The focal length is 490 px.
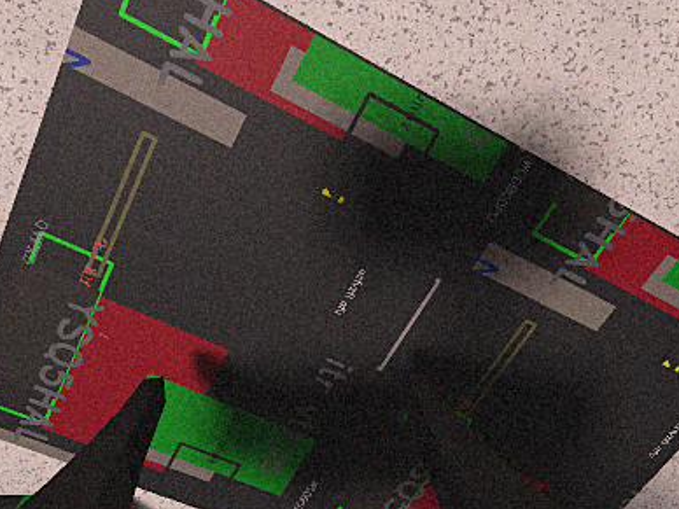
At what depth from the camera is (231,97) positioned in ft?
0.428

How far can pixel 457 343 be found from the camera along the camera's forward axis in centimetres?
16.7

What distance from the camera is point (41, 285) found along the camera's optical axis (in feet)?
0.470

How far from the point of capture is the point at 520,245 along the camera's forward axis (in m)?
0.156

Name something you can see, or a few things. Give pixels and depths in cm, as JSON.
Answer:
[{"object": "book", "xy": [324, 282], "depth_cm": 15.3}]

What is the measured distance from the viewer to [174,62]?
0.412ft

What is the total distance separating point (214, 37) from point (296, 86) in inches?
0.97

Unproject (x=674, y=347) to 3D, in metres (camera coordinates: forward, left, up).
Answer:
(0.176, -0.111, -0.031)

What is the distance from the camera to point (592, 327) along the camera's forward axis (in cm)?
17.0

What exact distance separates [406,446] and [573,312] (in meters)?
0.073

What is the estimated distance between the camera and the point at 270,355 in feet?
0.527

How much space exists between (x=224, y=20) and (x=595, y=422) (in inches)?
7.08

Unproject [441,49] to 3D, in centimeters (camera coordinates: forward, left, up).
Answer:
(15.1, -3.1, 6.2)

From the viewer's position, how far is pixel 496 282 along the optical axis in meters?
0.160

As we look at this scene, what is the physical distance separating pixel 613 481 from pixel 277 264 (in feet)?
0.501
